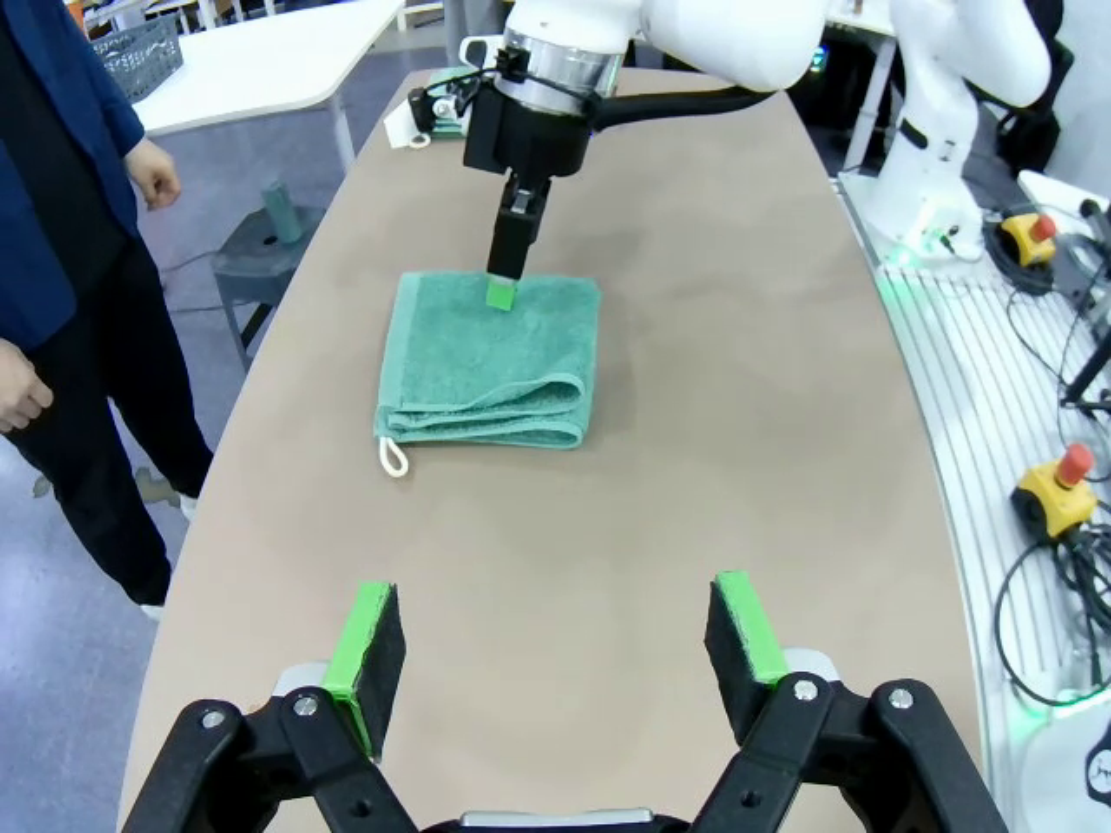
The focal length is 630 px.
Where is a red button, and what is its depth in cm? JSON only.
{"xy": [1078, 460], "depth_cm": 50.1}
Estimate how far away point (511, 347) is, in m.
0.531
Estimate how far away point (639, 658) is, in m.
0.384
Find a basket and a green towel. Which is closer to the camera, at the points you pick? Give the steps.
Basket: pixel (141, 56), depth ≈ 95.5 cm
Green towel: pixel (473, 372), depth ≈ 51.6 cm
Comparison: 51.6 < 95.5
Closer: green towel
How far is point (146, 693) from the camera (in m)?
0.360
